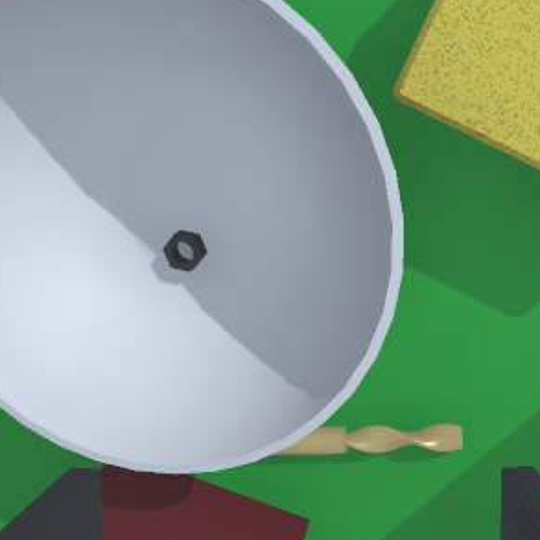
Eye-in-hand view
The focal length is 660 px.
For the jaws to point directly at the surface at (516,310), the camera frame direction is up.
The nut lies roughly 0.122 m from the fingertips.
Looking down the gripper's axis, the fingertips are behind the drill bit by 0.104 m.
The planar move that aligns the end effector with the bowl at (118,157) is 0.071 m to the left and 0.081 m up.
